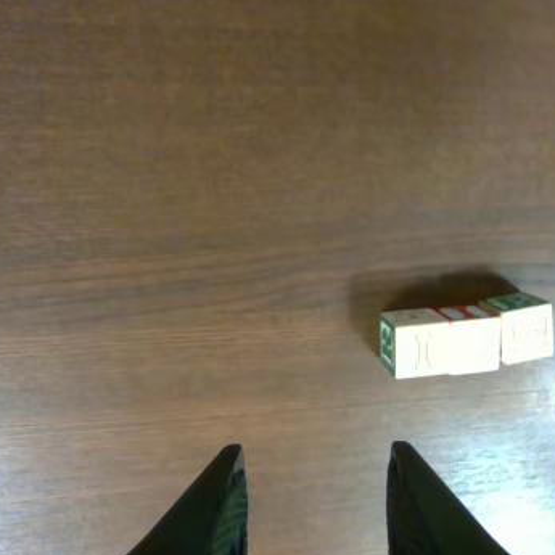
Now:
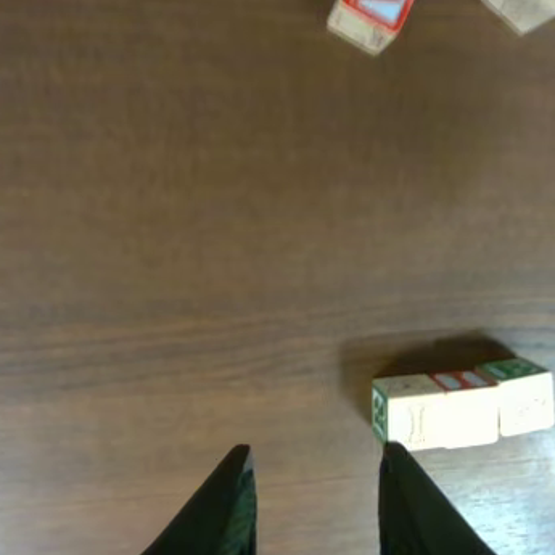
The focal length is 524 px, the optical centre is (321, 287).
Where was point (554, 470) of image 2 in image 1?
[553, 401]
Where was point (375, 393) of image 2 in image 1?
[383, 324]
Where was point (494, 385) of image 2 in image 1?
[496, 315]
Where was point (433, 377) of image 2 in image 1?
[438, 310]
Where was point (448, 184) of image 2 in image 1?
[454, 122]
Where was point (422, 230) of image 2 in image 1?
[429, 168]
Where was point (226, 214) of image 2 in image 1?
[239, 152]
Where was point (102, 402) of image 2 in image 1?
[126, 333]
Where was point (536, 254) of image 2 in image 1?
[540, 192]
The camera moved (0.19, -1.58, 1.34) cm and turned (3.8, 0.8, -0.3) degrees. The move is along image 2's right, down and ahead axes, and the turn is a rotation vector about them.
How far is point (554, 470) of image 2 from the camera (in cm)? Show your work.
In image 1: (553, 401)
Lens distortion: small
Without the rotation = (553, 401) rotated by (-3.8, -0.8, 0.3) degrees = (547, 438)
Disparity in y = 438 − 470 = -32 px
Pixels from centre = 438 − 287 = 151 px
Depth = (focal length × move down − pixels from centre × move ahead) / disparity = (524 × (-1.58) − 151 × 1.34) / (-32) = (-827.92 − 202.34) / (-32) = -1030.26 / (-32) = 32.2 cm
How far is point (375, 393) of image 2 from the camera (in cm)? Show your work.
In image 1: (383, 324)
Lens distortion: small
Without the rotation = (383, 324) rotated by (-3.8, -0.8, 0.3) degrees = (376, 359)
Disparity in y = 359 − 393 = -34 px
Pixels from centre = 359 − 287 = 72 px
Depth = (focal length × move down − pixels from centre × move ahead) / disparity = (524 × (-1.58) − 72 × 1.34) / (-34) = (-827.92 − 96.48) / (-34) = -924.4 / (-34) = 27.2 cm
